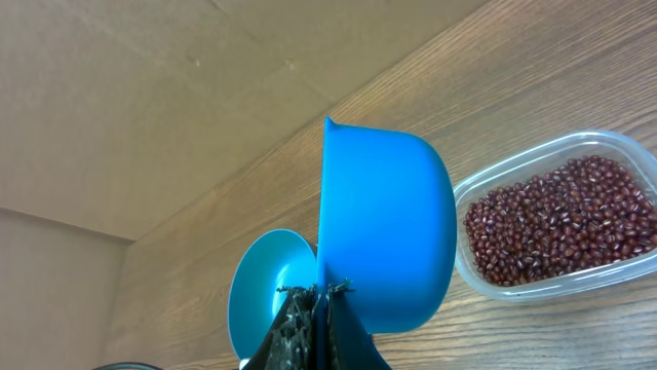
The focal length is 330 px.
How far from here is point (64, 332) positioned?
854mm

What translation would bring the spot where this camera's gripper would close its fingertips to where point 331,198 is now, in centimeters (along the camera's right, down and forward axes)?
(0.2, -3.0, 0.3)

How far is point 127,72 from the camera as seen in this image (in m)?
0.51

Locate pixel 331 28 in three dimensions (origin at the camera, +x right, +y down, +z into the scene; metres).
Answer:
(0.007, -0.225, 0.481)

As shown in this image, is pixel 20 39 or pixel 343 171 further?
pixel 20 39

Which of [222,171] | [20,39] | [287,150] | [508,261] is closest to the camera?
[508,261]

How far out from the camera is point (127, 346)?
81.4 centimetres

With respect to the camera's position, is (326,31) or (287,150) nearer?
(326,31)

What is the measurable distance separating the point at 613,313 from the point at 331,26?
455 mm

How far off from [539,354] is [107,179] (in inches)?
32.46

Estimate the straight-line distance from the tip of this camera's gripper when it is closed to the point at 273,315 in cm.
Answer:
40.2

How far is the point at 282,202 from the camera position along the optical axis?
0.61 m

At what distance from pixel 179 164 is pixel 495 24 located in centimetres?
63.3

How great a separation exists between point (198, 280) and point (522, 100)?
2.186 feet

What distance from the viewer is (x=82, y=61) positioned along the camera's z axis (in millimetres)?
490

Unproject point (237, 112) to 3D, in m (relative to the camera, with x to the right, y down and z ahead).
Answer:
(-0.160, -0.129, 0.605)

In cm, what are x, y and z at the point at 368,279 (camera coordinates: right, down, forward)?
(1.2, 2.7, 9.5)

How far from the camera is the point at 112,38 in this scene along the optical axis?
0.47 m

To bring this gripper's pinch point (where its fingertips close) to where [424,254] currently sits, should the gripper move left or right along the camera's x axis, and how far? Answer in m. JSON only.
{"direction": "right", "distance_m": 0.029}

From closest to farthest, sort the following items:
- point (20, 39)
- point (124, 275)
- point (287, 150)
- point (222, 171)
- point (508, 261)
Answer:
point (508, 261) < point (20, 39) < point (287, 150) < point (222, 171) < point (124, 275)

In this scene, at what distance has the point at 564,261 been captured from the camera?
0.26m

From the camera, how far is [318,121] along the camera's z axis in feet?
2.04

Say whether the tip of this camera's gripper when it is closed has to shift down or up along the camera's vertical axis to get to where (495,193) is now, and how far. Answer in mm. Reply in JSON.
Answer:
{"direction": "up", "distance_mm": 25}

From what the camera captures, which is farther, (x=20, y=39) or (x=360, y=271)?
(x=20, y=39)

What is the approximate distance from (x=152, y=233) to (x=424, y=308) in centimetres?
101.2

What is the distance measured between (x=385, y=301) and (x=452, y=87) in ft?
1.38

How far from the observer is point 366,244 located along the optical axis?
0.10 m
